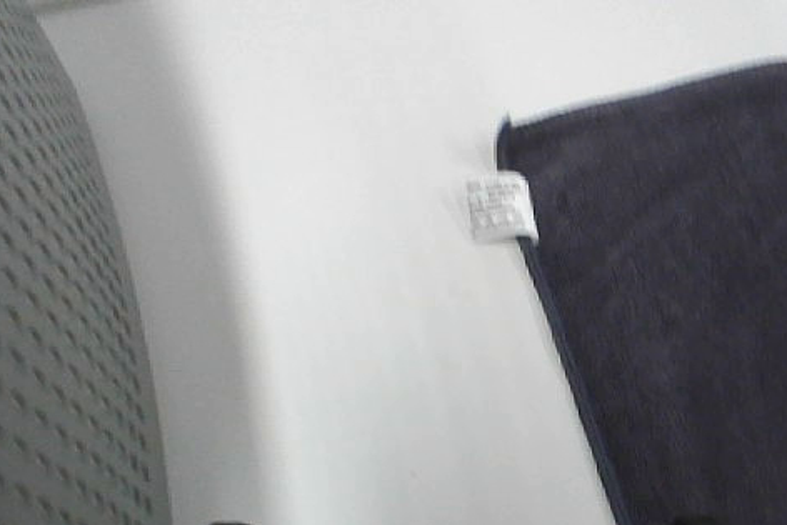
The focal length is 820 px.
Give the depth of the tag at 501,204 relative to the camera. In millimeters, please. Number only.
339

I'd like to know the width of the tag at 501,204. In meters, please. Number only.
0.025

